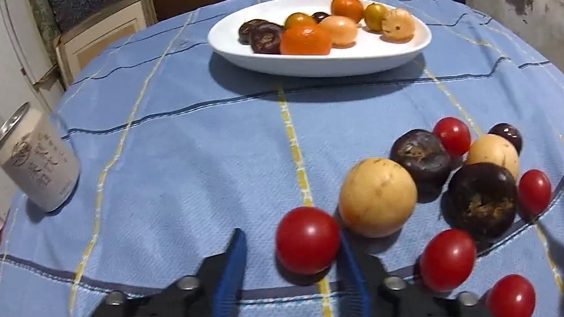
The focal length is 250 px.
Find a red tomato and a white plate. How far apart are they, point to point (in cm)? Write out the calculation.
Red tomato: pixel (306, 233), depth ≈ 10.5 cm
White plate: pixel (372, 55), depth ≈ 17.2 cm
Difference in the image plane ≈ 12.9 cm
Depth difference = 17.2 − 10.5 = 6.7 cm
Total distance = √(difference in the image plane² + depth difference²) = √(12.9² + 6.7²) = 14.5 cm
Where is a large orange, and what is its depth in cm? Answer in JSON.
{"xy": [297, 40], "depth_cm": 19.0}
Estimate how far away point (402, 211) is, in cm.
10.2
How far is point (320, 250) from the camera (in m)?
0.10
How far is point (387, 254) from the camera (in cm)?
12.0
